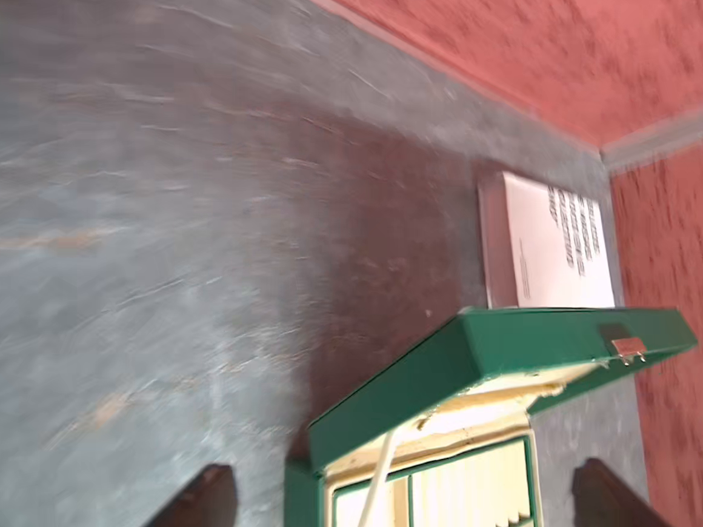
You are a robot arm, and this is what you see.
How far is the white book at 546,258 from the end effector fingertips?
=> ~0.441 m
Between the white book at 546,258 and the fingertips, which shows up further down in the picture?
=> the fingertips
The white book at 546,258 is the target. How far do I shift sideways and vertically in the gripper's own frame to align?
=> right by 0.176 m / down by 0.145 m
